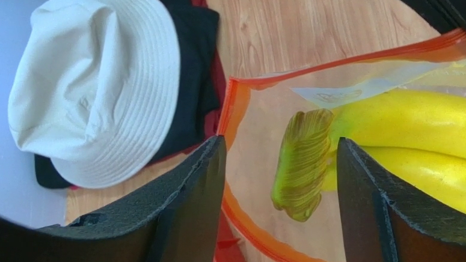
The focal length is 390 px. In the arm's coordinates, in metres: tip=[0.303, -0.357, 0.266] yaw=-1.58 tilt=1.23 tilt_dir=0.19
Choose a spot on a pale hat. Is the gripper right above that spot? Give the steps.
Pale hat: at (97, 80)
Spot straight below the gripper: (416, 195)
Gap right in the image ≈ -0.335 m
Gap up in the image ≈ 0.133 m
Image right, in the arm's axes = (cos(yaw), sin(yaw)) = (cos(-1.58), sin(-1.58)) = (-0.009, -1.000)
Image up, in the arm's axes = (-sin(yaw), cos(yaw)) = (1.000, -0.009)
Move = gap right × image right + gap up × image up = -0.335 × (-0.009, -1.000) + 0.133 × (1.000, -0.009) = (0.136, 0.334) m
Target = tip + move = (0.303, -0.357) + (0.136, 0.334) = (0.439, -0.023) m
Distance to move = √(0.136² + 0.334²) = 0.361 m
Lined up (within 0.02 m)? 0.361 ≥ 0.02, so no
